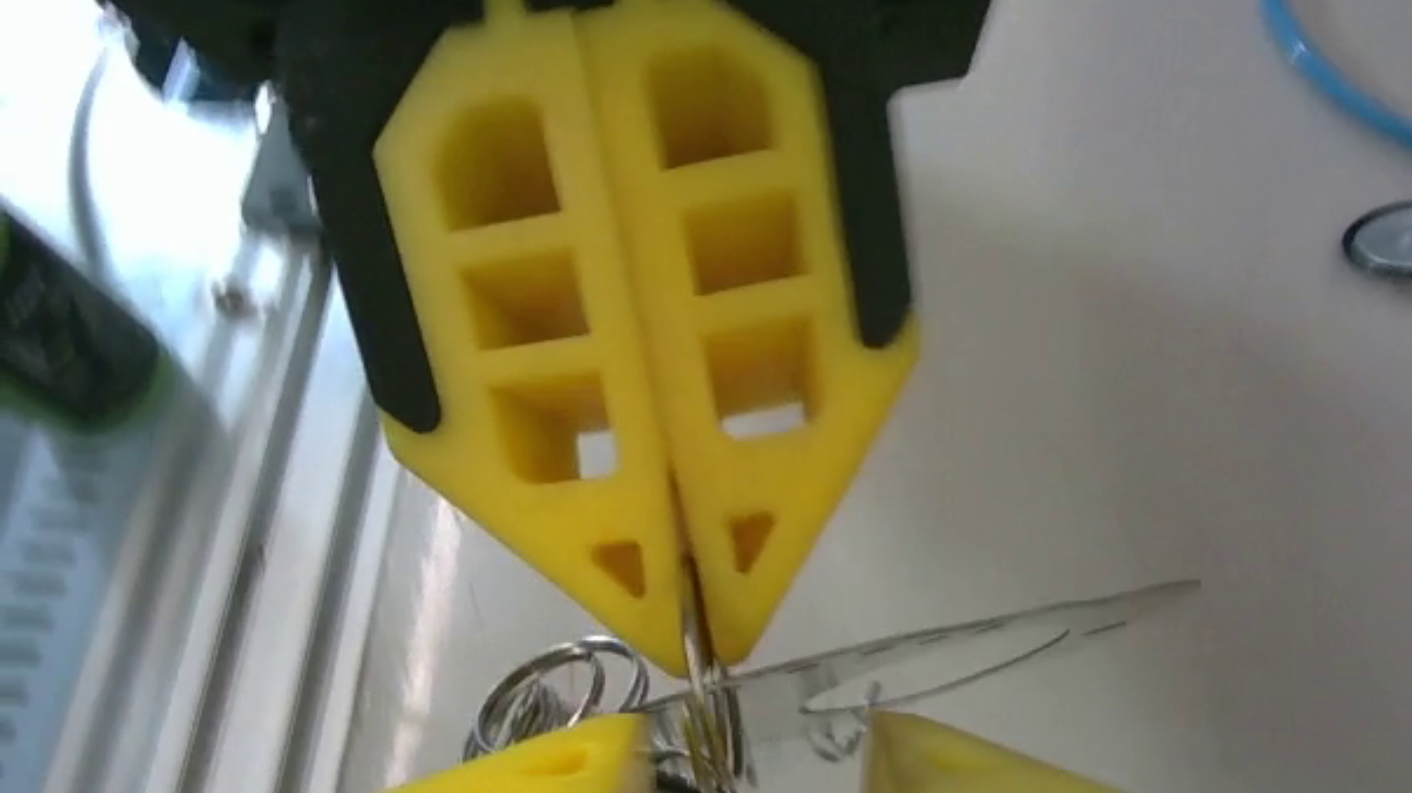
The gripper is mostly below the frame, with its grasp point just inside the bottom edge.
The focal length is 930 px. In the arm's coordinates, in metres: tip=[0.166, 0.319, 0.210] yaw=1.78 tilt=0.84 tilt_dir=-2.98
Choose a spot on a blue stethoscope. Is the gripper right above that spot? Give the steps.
Blue stethoscope: at (1410, 238)
Spot straight below the gripper: (717, 783)
Error right in the image ~ 0.254 m
Error up in the image ~ 0.191 m
Image right, in the arm's axes = (cos(yaw), sin(yaw)) = (cos(1.78), sin(1.78)) = (-0.208, 0.978)
Image up, in the arm's axes = (-sin(yaw), cos(yaw)) = (-0.978, -0.208)
Move = error right * image right + error up * image up = 0.254 * (-0.208, 0.978) + 0.191 * (-0.978, -0.208) = (-0.240, 0.209) m
Target = tip + move = (0.166, 0.319) + (-0.240, 0.209) = (-0.074, 0.528) m
Distance to move = sqrt((-0.240)**2 + 0.209**2) = 0.318 m
Lined up (within 0.02 m)? 0.318 >= 0.02, so no
